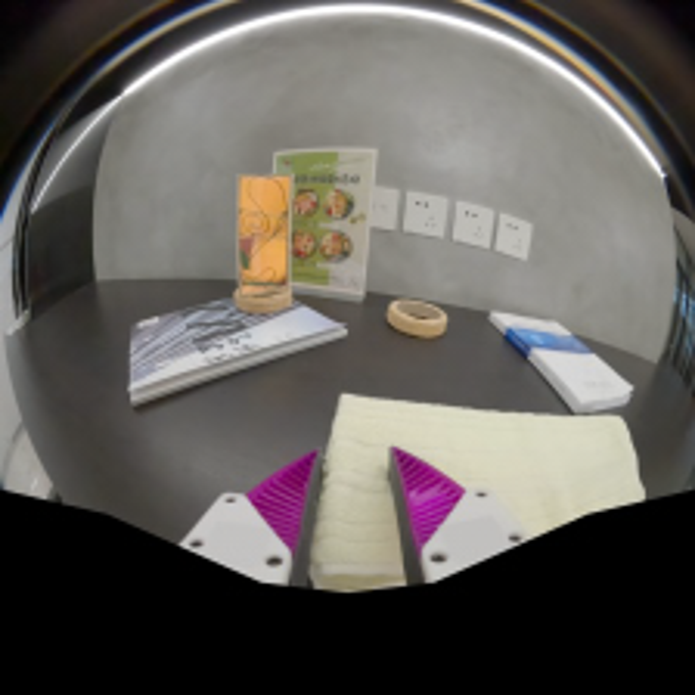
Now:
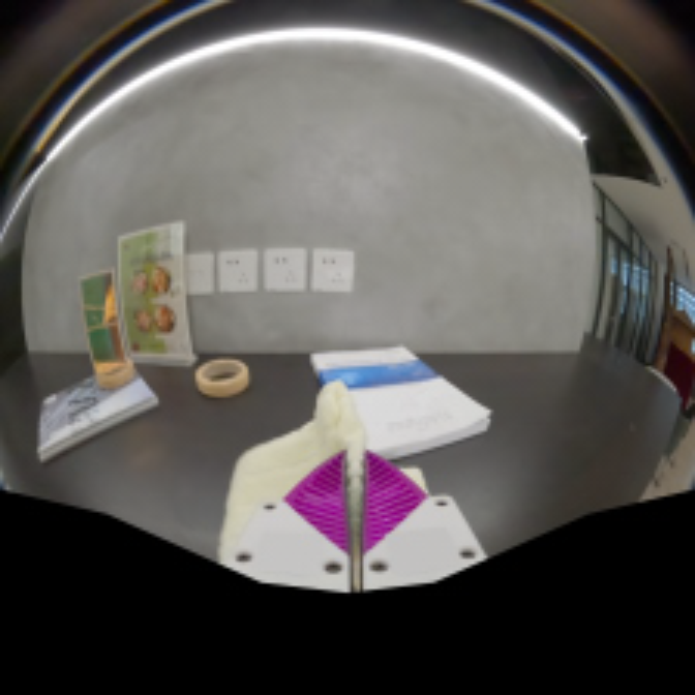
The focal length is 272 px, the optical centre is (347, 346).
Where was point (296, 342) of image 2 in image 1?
[470, 298]
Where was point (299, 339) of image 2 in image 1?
[473, 295]
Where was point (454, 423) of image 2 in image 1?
[616, 391]
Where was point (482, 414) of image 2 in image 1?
[627, 389]
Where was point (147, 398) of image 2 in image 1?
[332, 327]
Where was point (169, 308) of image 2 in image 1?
[344, 235]
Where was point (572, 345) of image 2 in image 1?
[653, 357]
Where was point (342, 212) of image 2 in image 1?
[524, 186]
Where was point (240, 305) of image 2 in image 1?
[422, 249]
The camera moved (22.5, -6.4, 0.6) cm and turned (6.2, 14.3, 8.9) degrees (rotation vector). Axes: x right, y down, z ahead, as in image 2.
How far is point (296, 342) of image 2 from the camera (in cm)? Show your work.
Same point in image 1: (470, 298)
Lens distortion: too large to triangulate
Depth ≈ 60.5 cm
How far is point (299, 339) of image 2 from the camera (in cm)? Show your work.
Same point in image 1: (473, 295)
Lens distortion: too large to triangulate
Depth ≈ 60.3 cm
